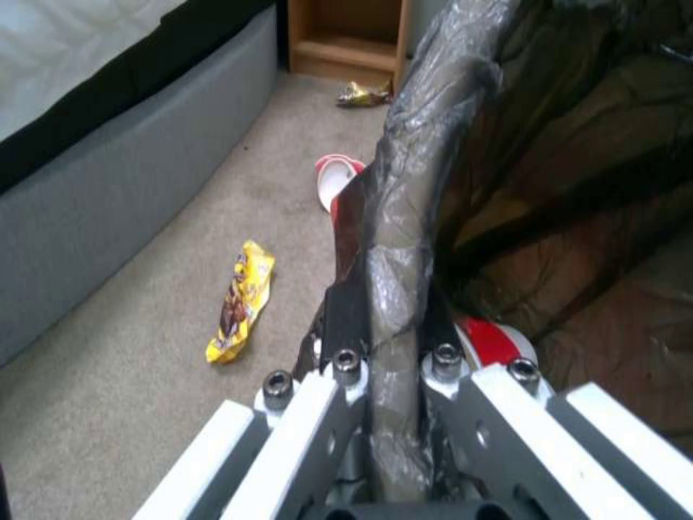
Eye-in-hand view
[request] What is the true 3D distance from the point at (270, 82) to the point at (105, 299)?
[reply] Approximately 0.646 m.
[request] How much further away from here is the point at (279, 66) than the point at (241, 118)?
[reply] 0.295 m farther.
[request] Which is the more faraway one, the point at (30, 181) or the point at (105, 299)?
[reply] The point at (105, 299) is farther.
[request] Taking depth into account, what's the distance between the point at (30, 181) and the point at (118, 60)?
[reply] Roughly 0.185 m in a straight line.
